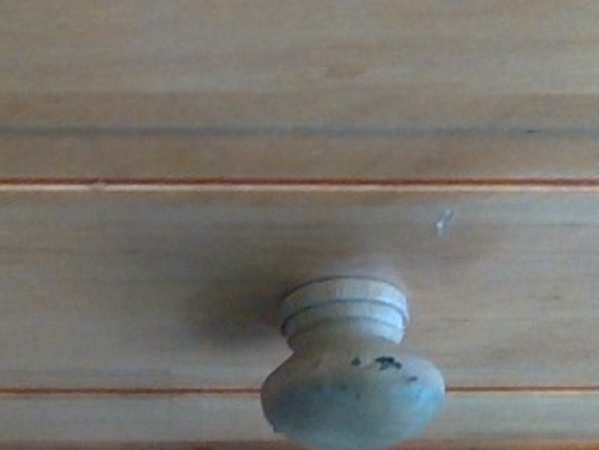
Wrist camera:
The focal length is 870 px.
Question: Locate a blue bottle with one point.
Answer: blue bottle not visible

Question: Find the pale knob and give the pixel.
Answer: (350, 375)

